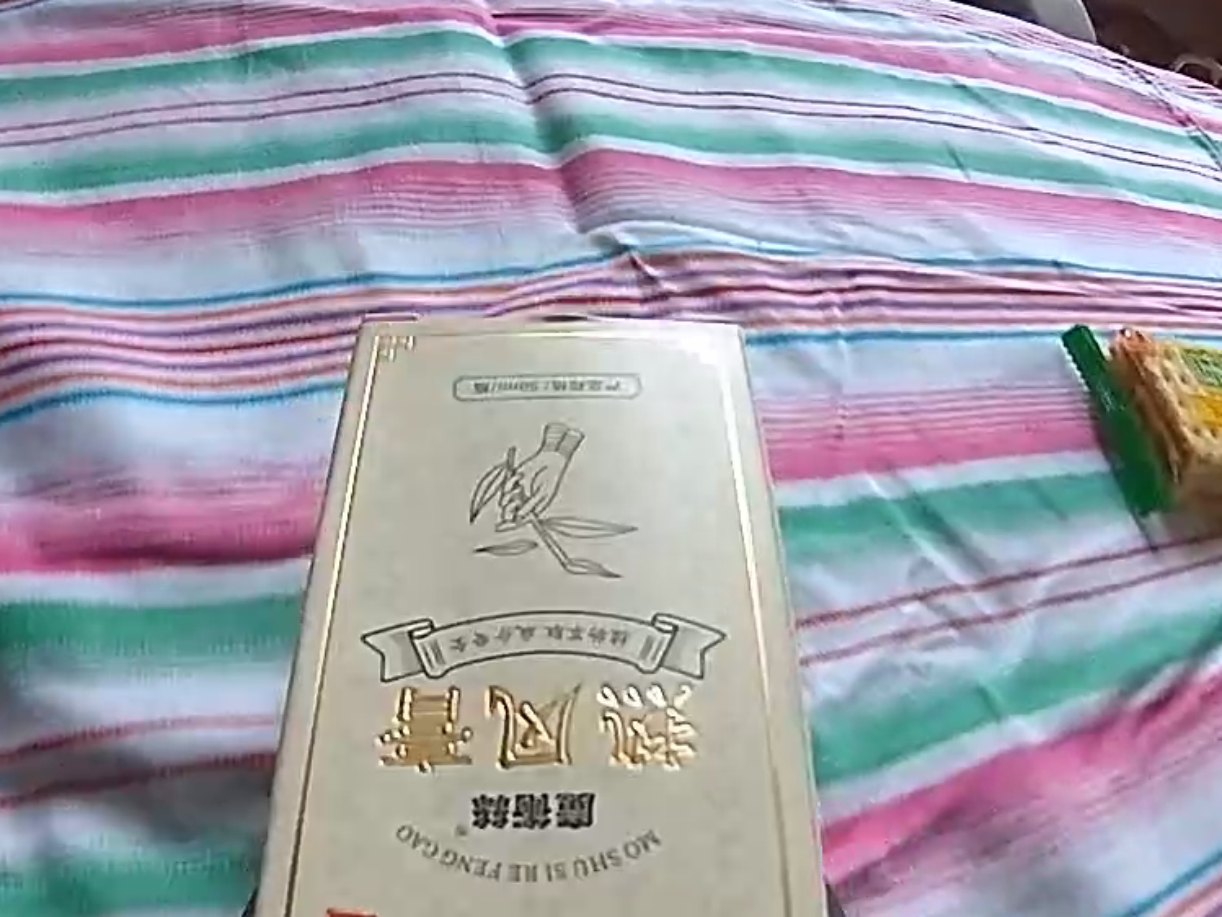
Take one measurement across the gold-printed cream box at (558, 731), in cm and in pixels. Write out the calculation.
True size ≈ 4.9 cm
Endpoints: (283, 731), (805, 731)
Size in the image = 805 - 283 = 522 px
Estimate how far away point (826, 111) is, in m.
0.291
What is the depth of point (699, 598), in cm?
9.9
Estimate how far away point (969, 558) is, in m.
0.204
